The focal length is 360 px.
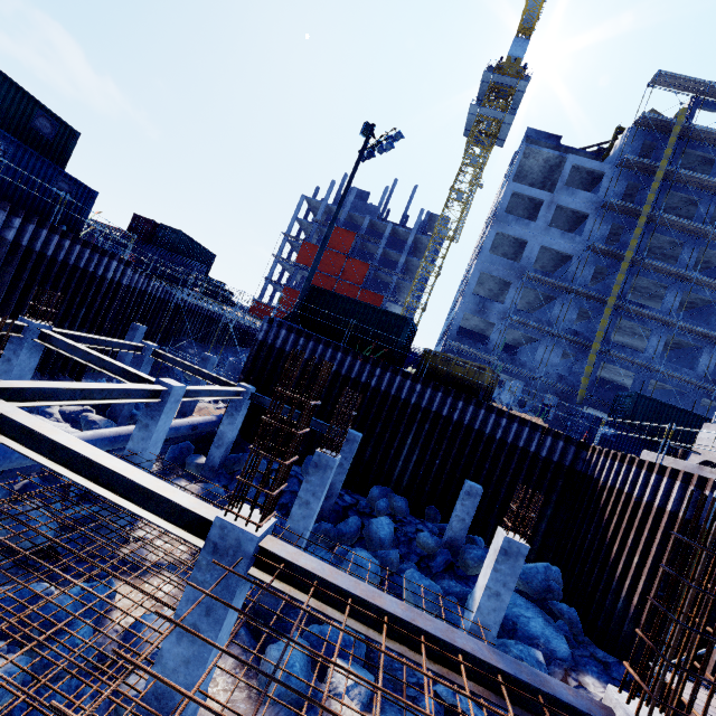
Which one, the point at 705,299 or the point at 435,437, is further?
the point at 705,299

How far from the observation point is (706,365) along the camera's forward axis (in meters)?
29.2

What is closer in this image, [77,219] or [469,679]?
[469,679]

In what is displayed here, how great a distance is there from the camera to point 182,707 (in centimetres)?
244

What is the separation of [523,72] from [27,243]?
5471 centimetres

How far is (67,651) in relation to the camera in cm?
592

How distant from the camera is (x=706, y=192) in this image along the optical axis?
99.1ft

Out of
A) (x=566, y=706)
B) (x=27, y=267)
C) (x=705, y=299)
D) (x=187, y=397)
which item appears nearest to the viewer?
(x=566, y=706)

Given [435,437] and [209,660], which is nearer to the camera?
[209,660]

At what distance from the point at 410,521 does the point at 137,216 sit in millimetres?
36794

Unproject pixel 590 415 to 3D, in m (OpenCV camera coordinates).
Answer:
(16.19, 4.02, 24.97)

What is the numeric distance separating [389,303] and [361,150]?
4024 centimetres

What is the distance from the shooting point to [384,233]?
62.9 meters

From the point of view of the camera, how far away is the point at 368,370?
1683 centimetres

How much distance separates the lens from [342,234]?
57.5m

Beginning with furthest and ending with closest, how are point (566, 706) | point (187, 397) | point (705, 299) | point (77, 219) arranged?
point (705, 299)
point (77, 219)
point (187, 397)
point (566, 706)

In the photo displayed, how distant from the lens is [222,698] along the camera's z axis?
7164 millimetres

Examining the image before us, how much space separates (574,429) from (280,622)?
2450 cm

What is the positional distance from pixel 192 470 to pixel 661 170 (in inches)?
1555

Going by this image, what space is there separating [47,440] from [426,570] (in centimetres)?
1217

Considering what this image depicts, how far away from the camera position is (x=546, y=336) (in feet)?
101

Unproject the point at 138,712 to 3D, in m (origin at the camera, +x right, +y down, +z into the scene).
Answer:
(-2.62, 4.22, 4.27)

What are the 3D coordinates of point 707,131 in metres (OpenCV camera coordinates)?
(28.84, -18.69, 29.53)
